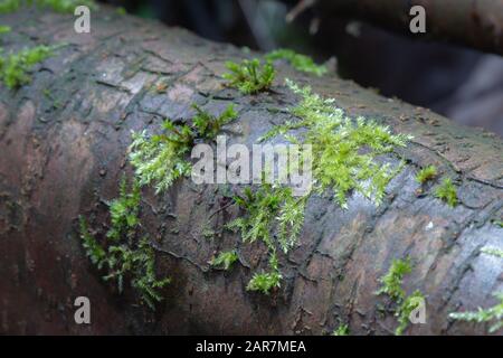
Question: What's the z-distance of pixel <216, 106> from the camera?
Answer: 36.8 centimetres.

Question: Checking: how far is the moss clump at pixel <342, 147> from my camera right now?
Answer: 33.6 centimetres.

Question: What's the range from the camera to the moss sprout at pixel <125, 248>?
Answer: 37.0 centimetres.

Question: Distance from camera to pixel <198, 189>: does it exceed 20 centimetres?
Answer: Yes.

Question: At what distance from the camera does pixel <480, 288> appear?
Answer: 29.9 centimetres.

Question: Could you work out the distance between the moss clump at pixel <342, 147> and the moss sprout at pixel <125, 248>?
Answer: 9.4 centimetres.

